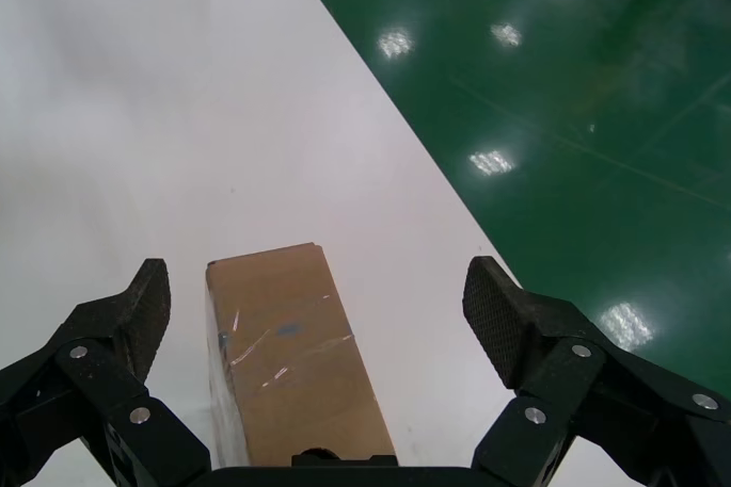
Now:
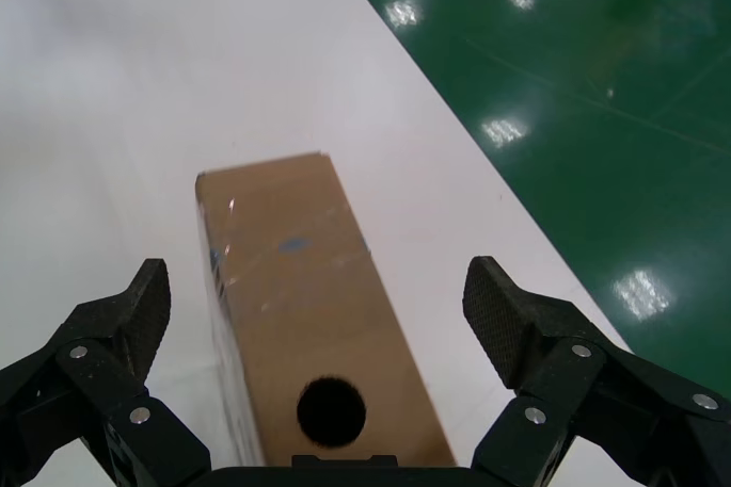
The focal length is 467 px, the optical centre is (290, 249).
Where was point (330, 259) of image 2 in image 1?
[320, 343]
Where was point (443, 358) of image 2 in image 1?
[424, 402]
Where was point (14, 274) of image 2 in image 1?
[22, 314]
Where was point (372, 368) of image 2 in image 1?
[354, 441]
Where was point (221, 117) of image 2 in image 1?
[221, 165]
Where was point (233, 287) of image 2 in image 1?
[237, 366]
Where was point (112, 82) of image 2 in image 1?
[118, 129]
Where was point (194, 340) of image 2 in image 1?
[192, 381]
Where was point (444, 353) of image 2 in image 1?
[425, 397]
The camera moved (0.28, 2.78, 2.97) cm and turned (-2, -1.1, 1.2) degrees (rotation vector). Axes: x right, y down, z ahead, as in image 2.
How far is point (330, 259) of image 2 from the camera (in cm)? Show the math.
Match in image 1: (320, 343)
Lens distortion: small
Corrected for the turn = (320, 343) rotated by (2, 1.1, -1.2) degrees = (331, 326)
Disparity in y = 326 - 259 = 67 px
Pixels from centre = 326 - 249 = 77 px
Depth = (focal length * move down - pixels from centre * move ahead) / disparity = (467 * 2.78 - 77 * 2.97) / 67 = (1298.26 - 228.69) / 67 = 1069.57 / 67 = 16.0 cm
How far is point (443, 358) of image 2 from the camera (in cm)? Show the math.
Match in image 1: (424, 402)
Lens distortion: small
Corrected for the turn = (424, 402) rotated by (2, 1.1, -1.2) degrees = (435, 382)
Disparity in y = 382 - 358 = 24 px
Pixels from centre = 382 - 249 = 133 px
Depth = (focal length * move down - pixels from centre * move ahead) / disparity = (467 * 2.78 - 133 * 2.97) / 24 = (1298.26 - 395.01) / 24 = 903.25 / 24 = 37.6 cm
